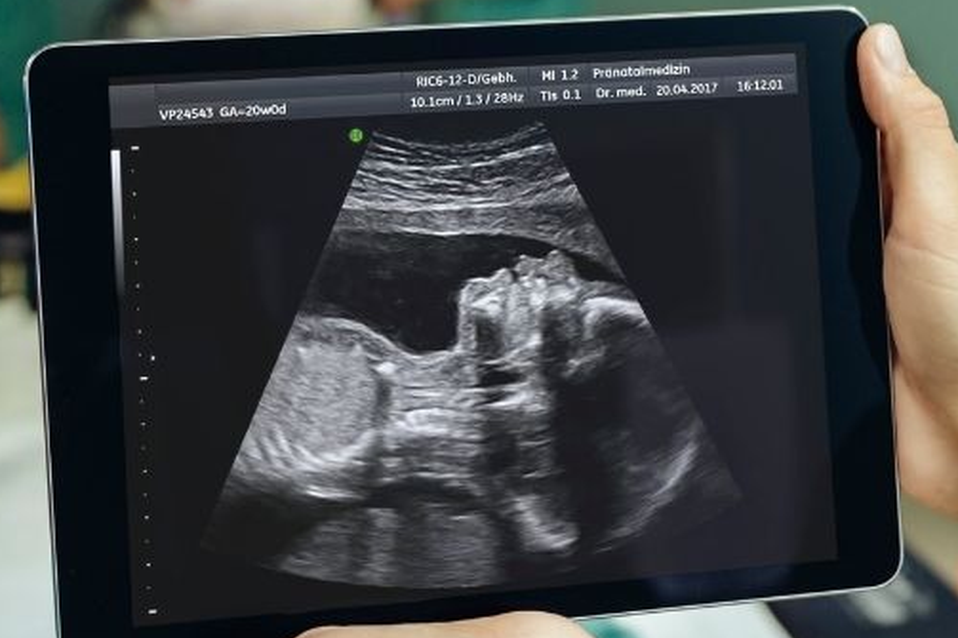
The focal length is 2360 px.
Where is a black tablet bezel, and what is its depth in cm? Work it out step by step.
Location: (94, 313)
Opposite edges: (48, 343), (882, 290)
Apparent span = sqrt((882 - 48)^2 + (343 - 290)^2) = 836 px
Actual span ≈ 23.8 cm
Depth = focal length * actual span / apparent span = 2360 * 23.8 / 836 = 67.2 cm
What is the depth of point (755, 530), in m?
0.69
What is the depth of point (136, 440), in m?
0.66
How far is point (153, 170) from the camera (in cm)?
66.8
